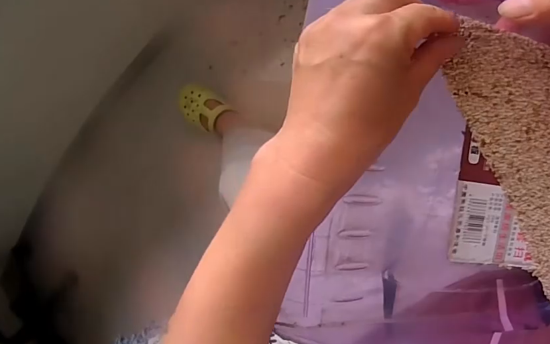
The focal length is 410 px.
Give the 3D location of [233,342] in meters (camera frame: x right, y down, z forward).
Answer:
(-0.029, 0.101, 0.236)

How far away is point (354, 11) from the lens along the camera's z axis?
188mm

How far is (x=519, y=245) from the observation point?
252 millimetres

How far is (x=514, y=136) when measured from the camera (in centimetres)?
23.4

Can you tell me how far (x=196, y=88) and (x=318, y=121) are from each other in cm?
79.4

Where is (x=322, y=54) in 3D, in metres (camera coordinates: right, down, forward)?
(0.020, -0.057, 0.192)

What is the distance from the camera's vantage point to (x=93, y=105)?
1202 mm

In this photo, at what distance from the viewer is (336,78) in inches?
7.45

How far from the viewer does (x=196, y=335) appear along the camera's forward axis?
0.232 meters

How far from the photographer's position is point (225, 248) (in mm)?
231

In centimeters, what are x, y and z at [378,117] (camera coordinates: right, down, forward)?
(4.8, -2.7, 19.0)

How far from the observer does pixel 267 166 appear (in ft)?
0.717

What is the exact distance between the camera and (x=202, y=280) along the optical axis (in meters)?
0.238
